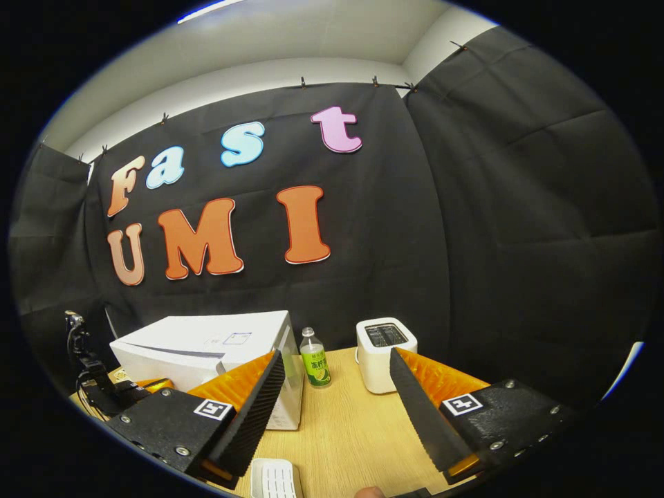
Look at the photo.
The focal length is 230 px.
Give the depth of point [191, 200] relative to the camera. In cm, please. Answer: 75.3 cm
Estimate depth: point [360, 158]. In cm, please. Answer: 82.8 cm
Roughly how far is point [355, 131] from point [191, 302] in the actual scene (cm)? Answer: 107.1 cm
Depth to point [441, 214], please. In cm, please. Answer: 84.9 cm
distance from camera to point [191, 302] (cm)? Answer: 74.8 cm
